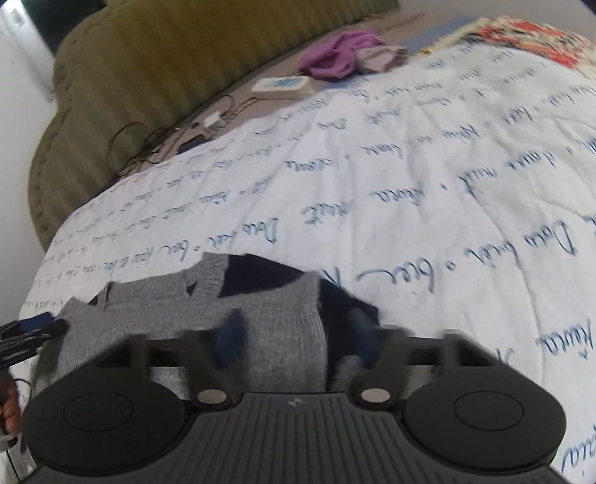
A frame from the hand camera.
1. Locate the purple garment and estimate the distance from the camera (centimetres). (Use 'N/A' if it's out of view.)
(335, 56), 53.1 centimetres
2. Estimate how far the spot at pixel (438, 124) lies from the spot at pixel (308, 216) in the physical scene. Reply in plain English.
Roughly 16.2 centimetres in a straight line.
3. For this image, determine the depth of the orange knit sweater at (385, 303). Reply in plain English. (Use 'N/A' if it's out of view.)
N/A
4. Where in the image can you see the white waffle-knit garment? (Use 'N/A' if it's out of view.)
N/A
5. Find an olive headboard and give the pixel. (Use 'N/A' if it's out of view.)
(149, 67)
